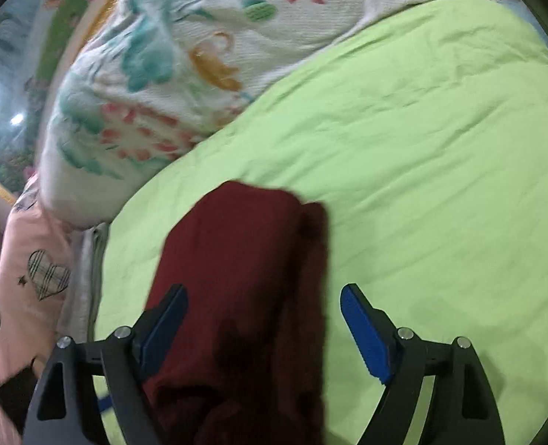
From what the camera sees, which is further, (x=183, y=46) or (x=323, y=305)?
(x=183, y=46)

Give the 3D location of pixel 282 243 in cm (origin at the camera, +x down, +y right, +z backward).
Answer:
(1.6, 0.7, -18.1)

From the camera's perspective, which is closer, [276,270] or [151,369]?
[151,369]

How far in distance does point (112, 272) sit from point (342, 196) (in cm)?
63.9

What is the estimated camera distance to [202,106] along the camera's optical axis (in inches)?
15.56

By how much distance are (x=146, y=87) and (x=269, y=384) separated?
1.671 feet

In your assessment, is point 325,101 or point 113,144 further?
point 113,144

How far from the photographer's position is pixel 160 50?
0.990 ft

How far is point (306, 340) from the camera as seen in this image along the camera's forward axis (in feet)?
0.513

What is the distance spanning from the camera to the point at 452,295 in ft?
0.374

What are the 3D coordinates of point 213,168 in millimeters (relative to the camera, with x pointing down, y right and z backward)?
(-97, -108, -389)

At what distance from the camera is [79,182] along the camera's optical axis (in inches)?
19.57

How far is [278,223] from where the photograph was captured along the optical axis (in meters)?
0.185

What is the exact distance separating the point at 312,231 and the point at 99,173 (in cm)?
60.9

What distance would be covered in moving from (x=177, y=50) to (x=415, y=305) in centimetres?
50.6

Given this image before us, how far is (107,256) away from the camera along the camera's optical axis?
0.589 meters

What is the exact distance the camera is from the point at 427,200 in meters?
0.153

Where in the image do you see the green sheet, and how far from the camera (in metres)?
[432,148], 0.162 metres
